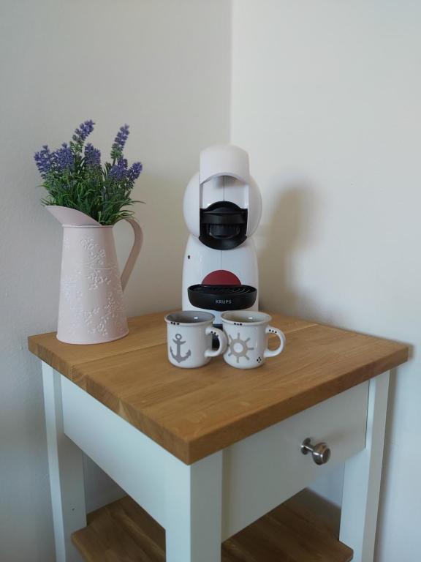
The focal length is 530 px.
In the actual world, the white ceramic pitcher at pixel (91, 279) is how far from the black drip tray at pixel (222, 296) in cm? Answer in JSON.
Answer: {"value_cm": 19.8}
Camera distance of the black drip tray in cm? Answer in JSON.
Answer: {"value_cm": 78.0}
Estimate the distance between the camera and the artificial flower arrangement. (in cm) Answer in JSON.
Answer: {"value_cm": 78.3}
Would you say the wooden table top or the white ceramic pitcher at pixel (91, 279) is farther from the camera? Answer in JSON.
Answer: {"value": "white ceramic pitcher"}
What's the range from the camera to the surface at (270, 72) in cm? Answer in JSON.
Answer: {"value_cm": 102.9}
